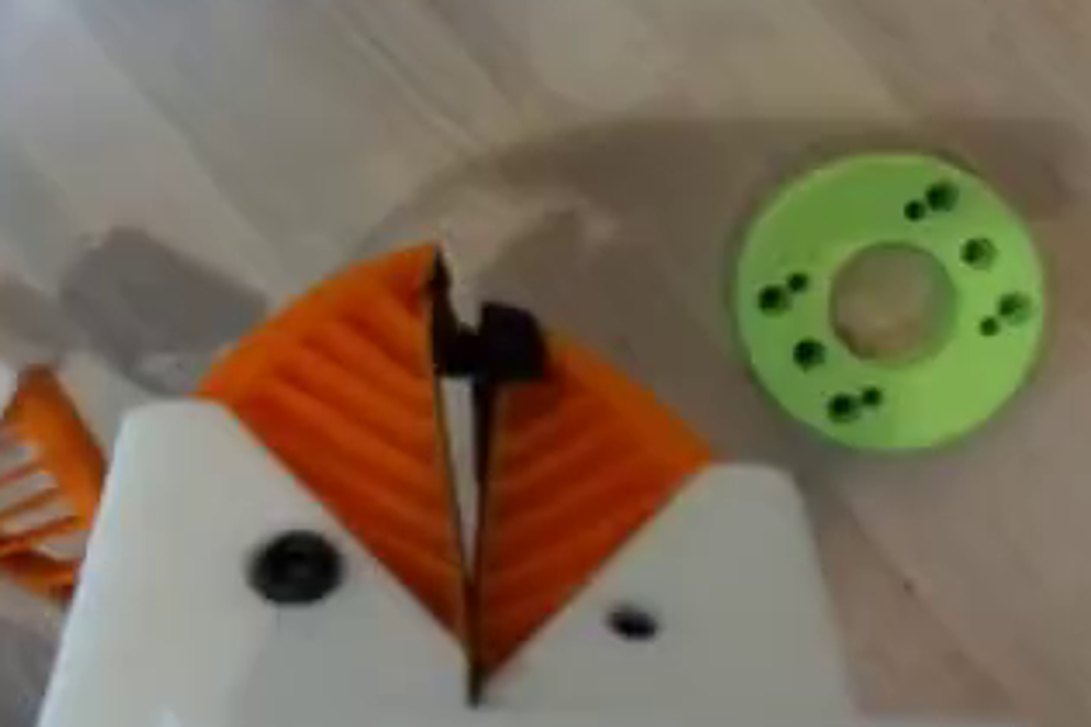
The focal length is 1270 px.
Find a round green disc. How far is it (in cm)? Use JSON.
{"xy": [874, 199], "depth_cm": 37.0}
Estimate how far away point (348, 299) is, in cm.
19.1
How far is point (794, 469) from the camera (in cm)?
39.6
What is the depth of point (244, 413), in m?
0.172
